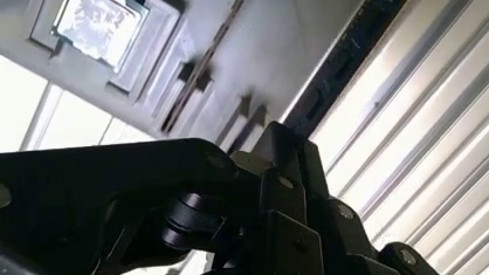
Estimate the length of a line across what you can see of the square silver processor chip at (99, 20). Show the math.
True size: about 3.6 cm
Edge pixels: (64, 1), (134, 39)
Apparent size = sqrt((134 - 64)^2 + (39 - 1)^2) = 80 px
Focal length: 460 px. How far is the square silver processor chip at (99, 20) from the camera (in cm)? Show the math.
Distance from the camera = focal length * true size / apparent size = 460 * 3.6 / 80 = 20.7 cm
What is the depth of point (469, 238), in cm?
30.5
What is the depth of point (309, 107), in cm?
15.7
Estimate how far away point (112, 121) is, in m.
0.268
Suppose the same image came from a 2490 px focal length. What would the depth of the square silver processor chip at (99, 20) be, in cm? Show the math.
Distance from the camera = focal length * true size / apparent size = 2490 * 3.6 / 80 = 112.0 cm
